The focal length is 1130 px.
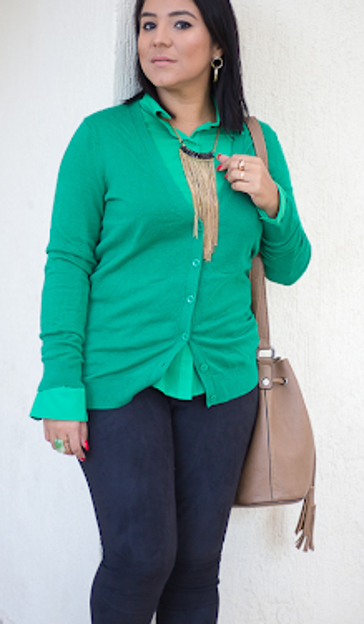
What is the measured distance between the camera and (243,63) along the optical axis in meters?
2.60

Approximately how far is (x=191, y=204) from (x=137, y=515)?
0.64 meters

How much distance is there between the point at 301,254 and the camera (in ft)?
8.18

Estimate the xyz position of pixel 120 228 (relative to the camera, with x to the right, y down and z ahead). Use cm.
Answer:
(-12, -17, 226)

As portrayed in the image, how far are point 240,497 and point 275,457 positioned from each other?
13 cm

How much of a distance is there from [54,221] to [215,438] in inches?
22.3

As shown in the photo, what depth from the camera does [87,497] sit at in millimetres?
2675

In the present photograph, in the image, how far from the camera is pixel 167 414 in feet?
7.69

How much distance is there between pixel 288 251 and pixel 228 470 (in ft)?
1.61

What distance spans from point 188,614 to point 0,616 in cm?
95

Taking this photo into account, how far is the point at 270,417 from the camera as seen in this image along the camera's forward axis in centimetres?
249

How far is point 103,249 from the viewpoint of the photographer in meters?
2.31

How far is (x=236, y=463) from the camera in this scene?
96.0 inches

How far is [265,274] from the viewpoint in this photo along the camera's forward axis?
2573 millimetres

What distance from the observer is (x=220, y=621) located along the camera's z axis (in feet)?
9.15

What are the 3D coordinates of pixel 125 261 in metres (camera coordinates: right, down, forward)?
(-0.12, -0.10, 2.30)

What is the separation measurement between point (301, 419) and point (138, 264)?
1.76 ft

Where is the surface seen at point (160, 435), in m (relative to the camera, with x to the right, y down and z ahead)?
(-0.04, 0.25, 2.32)
